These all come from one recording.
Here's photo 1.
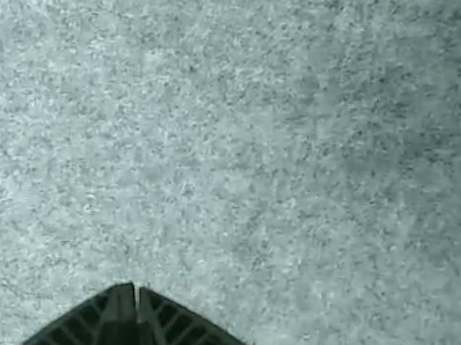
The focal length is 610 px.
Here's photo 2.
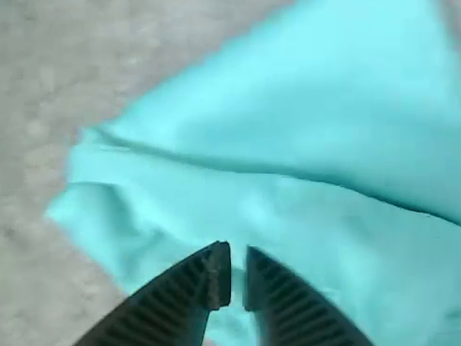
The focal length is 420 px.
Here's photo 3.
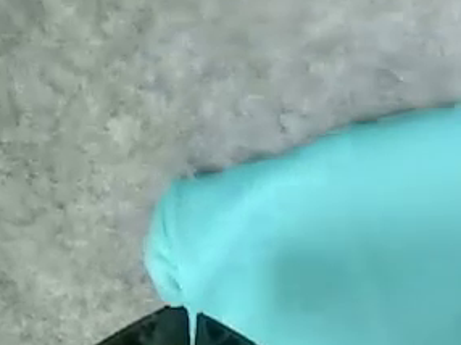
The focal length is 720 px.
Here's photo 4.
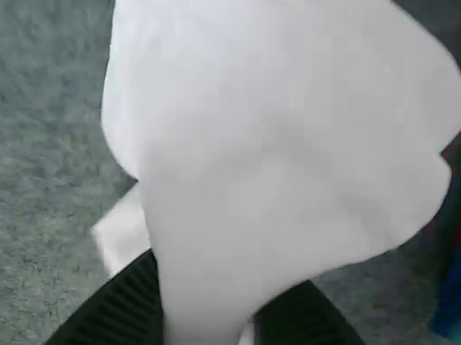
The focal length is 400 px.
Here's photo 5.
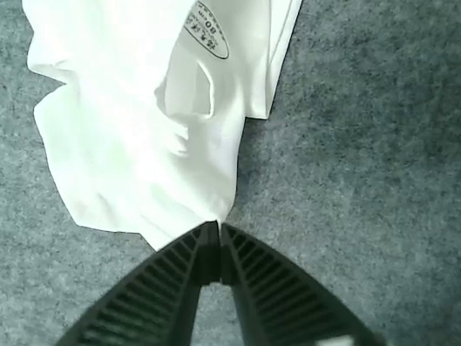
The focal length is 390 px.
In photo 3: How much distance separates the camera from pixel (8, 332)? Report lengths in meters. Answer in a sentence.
That's 0.190 m.
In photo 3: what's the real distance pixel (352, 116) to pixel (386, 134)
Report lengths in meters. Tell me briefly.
0.008 m
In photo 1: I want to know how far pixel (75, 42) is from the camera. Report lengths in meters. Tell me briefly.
Approximately 0.238 m.
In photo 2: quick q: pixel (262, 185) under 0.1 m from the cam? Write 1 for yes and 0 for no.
0
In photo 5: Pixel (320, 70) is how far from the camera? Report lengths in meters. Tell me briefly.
About 0.194 m.
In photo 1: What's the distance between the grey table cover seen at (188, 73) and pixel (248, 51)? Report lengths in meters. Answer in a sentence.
My estimate is 0.024 m.
